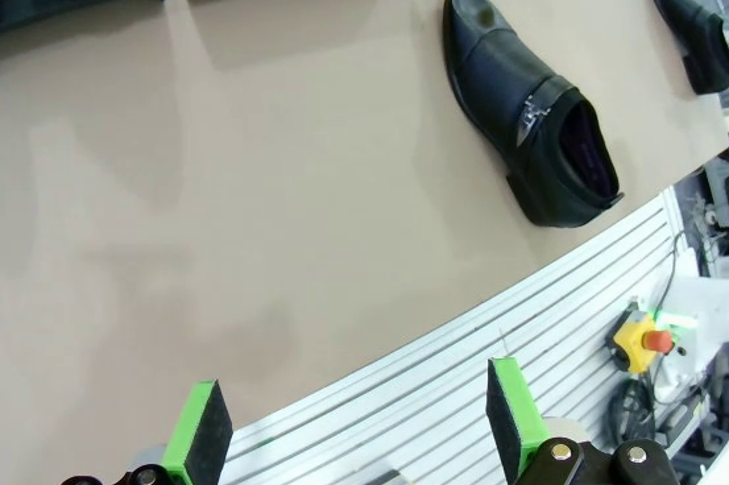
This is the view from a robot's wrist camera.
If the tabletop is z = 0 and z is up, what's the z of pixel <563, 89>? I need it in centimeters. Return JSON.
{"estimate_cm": 9}
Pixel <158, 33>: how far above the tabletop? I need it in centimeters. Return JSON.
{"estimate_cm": 0}
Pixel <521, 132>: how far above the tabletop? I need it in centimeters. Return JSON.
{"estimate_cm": 6}
